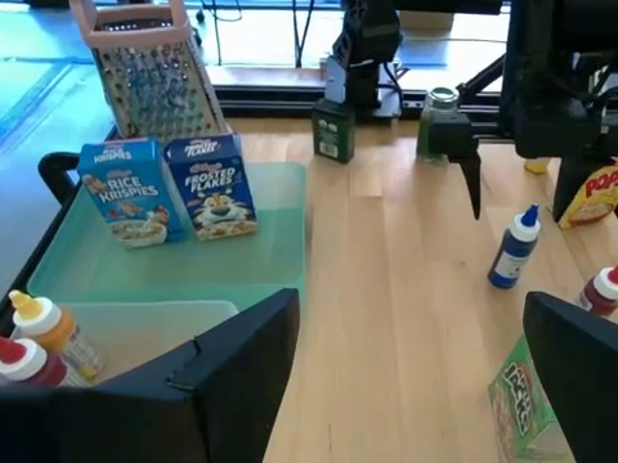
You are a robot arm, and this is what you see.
Input: Teleop here, how wide is the blue-capped bottle located at (x=520, y=233) so I can set the jaws?
(A) 5.2 centimetres
(B) 3.2 centimetres
Output: B
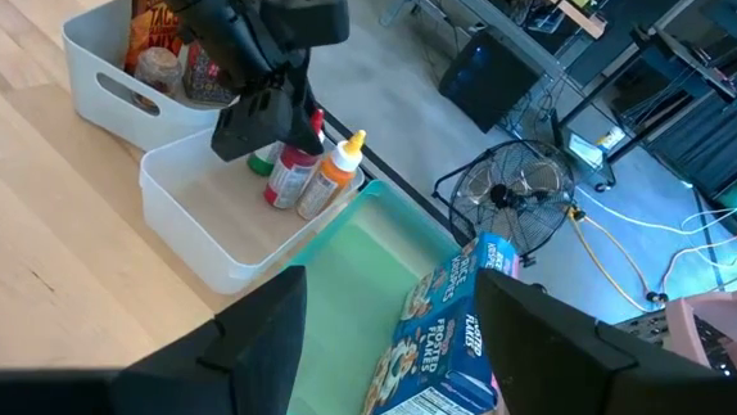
Input: Teleop here, how wide is the bottle located at (x=334, y=176) so I can set the jaws?
(A) 5.1 centimetres
(B) 3.3 centimetres
Output: B
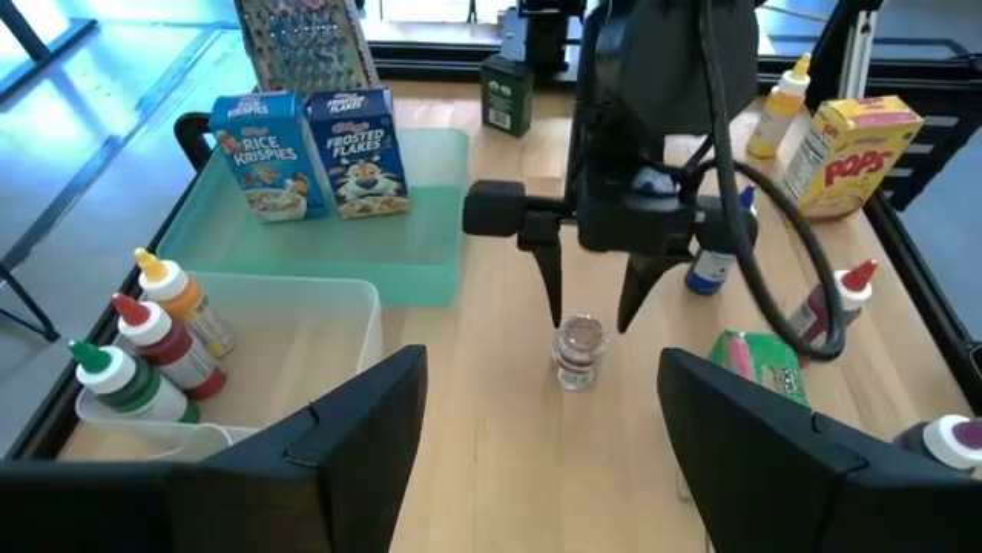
Input: Teleop here, how wide is the small jar located at (x=577, y=343) so I can set the jaws?
(A) 2.2 centimetres
(B) 6.6 centimetres
(C) 3.8 centimetres
Output: C
